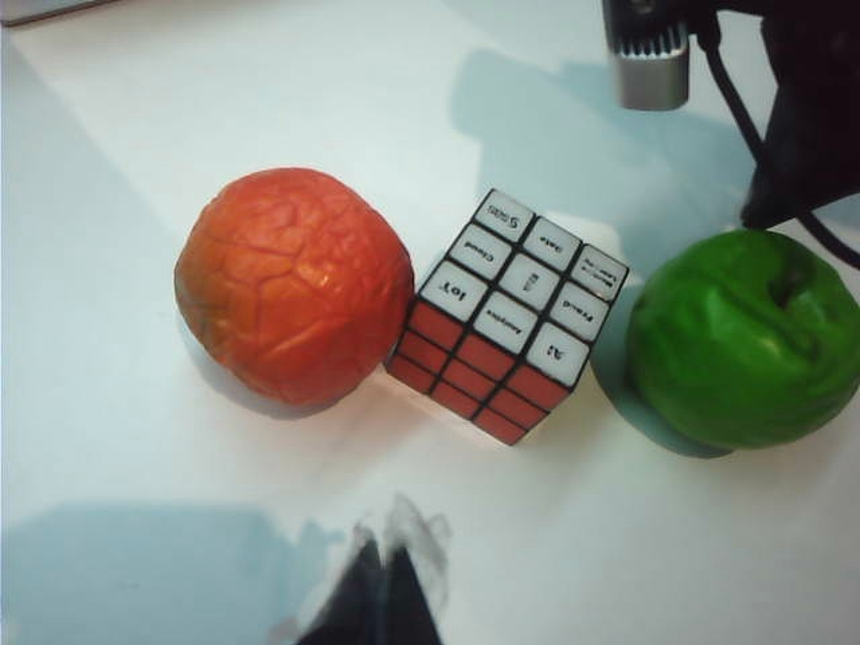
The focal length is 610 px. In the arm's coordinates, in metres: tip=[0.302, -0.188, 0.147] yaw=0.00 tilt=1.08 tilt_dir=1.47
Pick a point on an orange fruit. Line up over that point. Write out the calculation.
Orange fruit: at (293, 282)
Spot straight below the gripper: (343, 640)
Error right in the image: about -0.026 m
Error up in the image: about 0.080 m
Image right, in the arm's axes = (cos(yaw), sin(yaw)) = (cos(0.00), sin(0.00)) = (1.000, 0.000)
Image up, in the arm's axes = (-sin(yaw), cos(yaw)) = (0.000, 1.000)
Move = error right * image right + error up * image up = -0.026 * (1.000, 0.000) + 0.080 * (0.000, 1.000) = (-0.026, 0.080) m
Goal = tip + move = (0.302, -0.188) + (-0.026, 0.080) = (0.276, -0.108) m
Length of the move = sqrt((-0.026)^2 + 0.080^2) = 0.084 m
Lined up before the move (within 0.02 m)? 0.084 >= 0.02, so no
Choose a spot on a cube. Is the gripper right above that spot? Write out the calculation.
Cube: at (505, 319)
Spot straight below the gripper: (343, 640)
Error right in the image: about 0.039 m
Error up in the image: about 0.086 m
Image right, in the arm's axes = (cos(yaw), sin(yaw)) = (cos(0.00), sin(0.00)) = (1.000, 0.000)
Image up, in the arm's axes = (-sin(yaw), cos(yaw)) = (0.000, 1.000)
Move = error right * image right + error up * image up = 0.039 * (1.000, 0.000) + 0.086 * (0.000, 1.000) = (0.039, 0.086) m
Goal = tip + move = (0.302, -0.188) + (0.039, 0.086) = (0.341, -0.102) m
Length of the move = sqrt(0.039^2 + 0.086^2) = 0.094 m
Lined up (within 0.02 m)? 0.094 >= 0.02, so no
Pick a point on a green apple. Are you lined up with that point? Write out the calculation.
Green apple: at (745, 328)
Spot straight below the gripper: (343, 640)
Error right in the image: about 0.113 m
Error up in the image: about 0.086 m
Image right, in the arm's axes = (cos(yaw), sin(yaw)) = (cos(0.00), sin(0.00)) = (1.000, 0.000)
Image up, in the arm's axes = (-sin(yaw), cos(yaw)) = (0.000, 1.000)
Move = error right * image right + error up * image up = 0.113 * (1.000, 0.000) + 0.086 * (0.000, 1.000) = (0.113, 0.086) m
Goal = tip + move = (0.302, -0.188) + (0.113, 0.086) = (0.415, -0.102) m
Length of the move = sqrt(0.113^2 + 0.086^2) = 0.142 m
Lined up (within 0.02 m)? 0.142 >= 0.02, so no
